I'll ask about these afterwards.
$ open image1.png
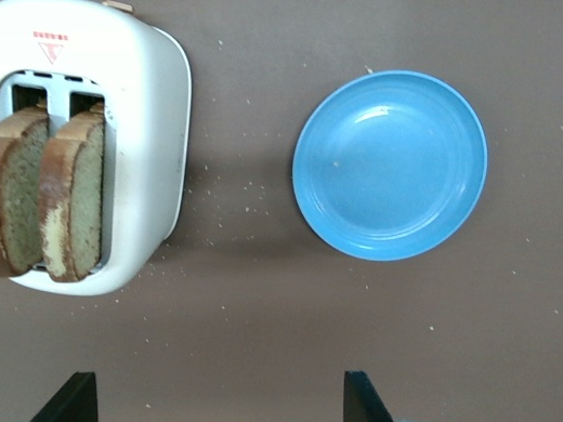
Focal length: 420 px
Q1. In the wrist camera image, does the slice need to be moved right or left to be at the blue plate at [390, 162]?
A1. right

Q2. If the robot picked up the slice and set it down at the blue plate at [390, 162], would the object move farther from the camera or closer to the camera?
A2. farther

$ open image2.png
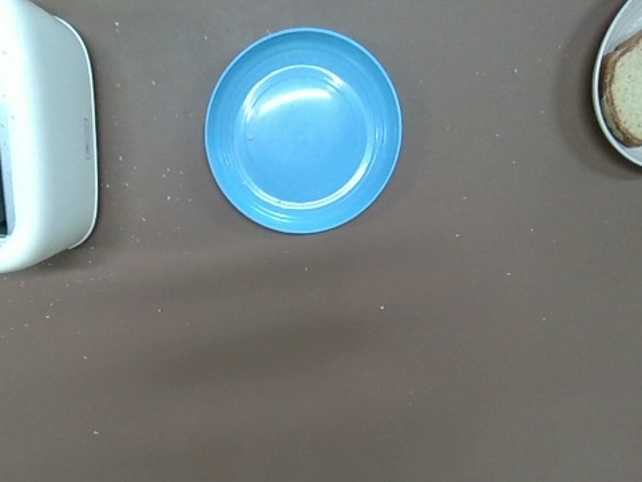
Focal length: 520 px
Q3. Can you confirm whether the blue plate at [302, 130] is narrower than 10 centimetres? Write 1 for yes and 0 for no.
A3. 0

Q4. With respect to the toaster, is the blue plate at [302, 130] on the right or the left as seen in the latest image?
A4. right

